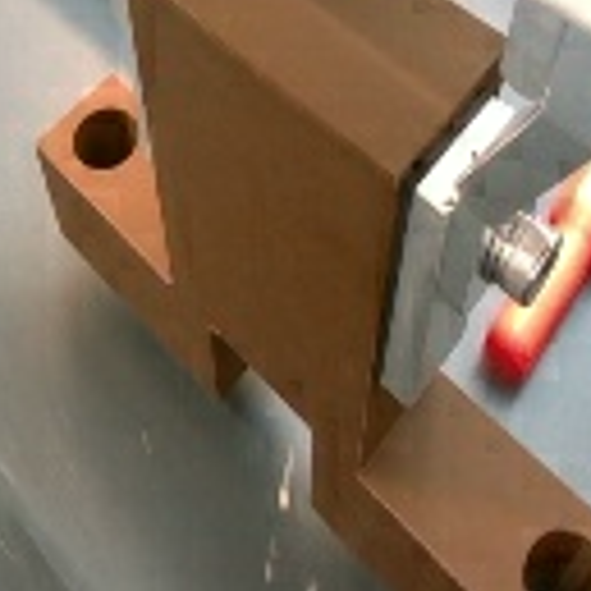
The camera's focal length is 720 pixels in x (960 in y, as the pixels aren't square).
Give me the depth of pixel (167,295). In millimetres, please. Digits only. 190
distance from camera to pixel (336,6)? In millimetres, please. Digits only. 125
What's the distance from my viewpoint to pixel (469,263)? In millimetres, please. Digits only. 115
Give the depth of pixel (469,387) relative to the camera. In millimetres, please. Digits only. 226
What is the Euclidean distance between pixel (222,561) and pixel (167,295)? In millimetres, please. Digits only. 59
Camera distance of pixel (222,561)? In millimetres, please. Digits only. 199
